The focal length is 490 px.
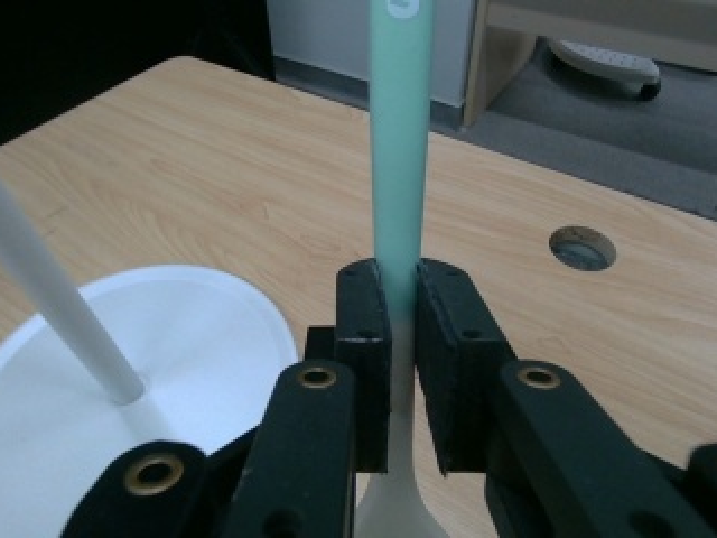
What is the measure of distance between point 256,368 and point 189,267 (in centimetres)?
10.7

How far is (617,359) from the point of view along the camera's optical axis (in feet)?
1.021

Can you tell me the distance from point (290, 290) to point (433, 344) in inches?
11.00

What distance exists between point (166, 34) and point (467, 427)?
190.4 cm

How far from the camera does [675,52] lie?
1.114 meters

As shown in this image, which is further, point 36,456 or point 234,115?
point 234,115

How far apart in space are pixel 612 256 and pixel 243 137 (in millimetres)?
359

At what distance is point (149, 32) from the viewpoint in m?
1.601

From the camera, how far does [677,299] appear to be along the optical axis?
1.121 feet

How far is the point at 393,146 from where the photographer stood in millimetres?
84

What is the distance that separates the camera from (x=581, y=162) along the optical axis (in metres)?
1.395

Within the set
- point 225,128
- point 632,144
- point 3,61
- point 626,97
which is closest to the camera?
point 225,128

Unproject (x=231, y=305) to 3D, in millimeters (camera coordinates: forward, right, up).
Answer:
(336, -87, -26)

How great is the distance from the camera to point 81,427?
0.920ft

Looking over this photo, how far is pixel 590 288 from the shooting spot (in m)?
0.351

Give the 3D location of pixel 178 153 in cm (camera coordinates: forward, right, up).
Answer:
(48.3, -18.0, 11.5)

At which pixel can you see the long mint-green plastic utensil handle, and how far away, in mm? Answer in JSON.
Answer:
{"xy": [402, 135], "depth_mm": 83}

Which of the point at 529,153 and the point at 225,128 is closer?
the point at 225,128
